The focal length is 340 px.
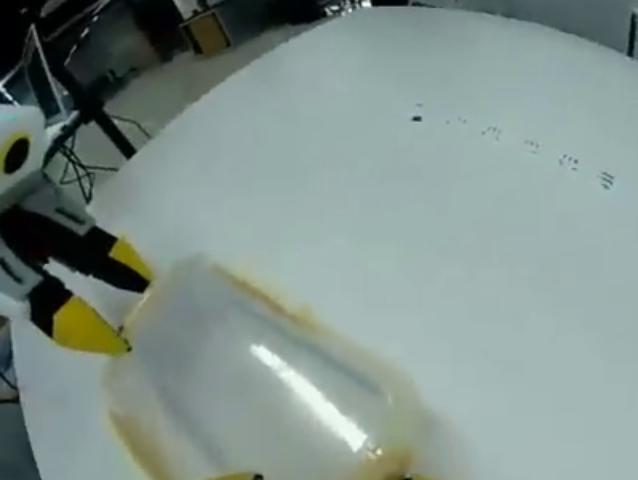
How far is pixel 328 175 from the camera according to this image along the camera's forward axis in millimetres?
331

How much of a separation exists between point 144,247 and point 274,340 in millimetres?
232

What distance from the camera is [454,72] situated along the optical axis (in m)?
0.42

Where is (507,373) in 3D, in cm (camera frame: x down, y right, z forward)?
(7.5, 11.5, 16.8)

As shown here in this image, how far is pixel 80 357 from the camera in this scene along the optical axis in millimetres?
292

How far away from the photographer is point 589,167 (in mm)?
252

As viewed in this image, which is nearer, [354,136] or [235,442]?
[235,442]

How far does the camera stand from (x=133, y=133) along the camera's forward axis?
9.757 ft

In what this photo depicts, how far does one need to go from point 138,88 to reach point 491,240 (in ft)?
19.52

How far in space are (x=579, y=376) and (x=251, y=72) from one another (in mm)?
733

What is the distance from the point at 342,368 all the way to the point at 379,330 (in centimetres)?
3.6

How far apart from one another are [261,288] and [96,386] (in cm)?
20.3

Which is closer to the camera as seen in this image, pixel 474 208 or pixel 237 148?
pixel 474 208

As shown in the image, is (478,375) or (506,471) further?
(478,375)

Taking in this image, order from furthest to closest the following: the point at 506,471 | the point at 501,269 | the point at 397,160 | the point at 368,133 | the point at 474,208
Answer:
the point at 368,133 → the point at 397,160 → the point at 474,208 → the point at 501,269 → the point at 506,471

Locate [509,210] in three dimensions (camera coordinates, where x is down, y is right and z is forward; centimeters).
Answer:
(-3.1, 15.3, 24.4)

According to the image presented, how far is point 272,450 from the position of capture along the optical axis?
157 millimetres

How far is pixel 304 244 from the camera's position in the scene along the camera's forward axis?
0.925 feet

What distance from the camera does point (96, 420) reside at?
0.23 meters

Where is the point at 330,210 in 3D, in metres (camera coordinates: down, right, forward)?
(-0.026, 0.010, 0.298)

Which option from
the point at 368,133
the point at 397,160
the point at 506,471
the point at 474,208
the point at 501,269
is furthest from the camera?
the point at 368,133

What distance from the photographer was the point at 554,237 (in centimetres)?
21.7

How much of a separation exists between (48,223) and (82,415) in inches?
7.93
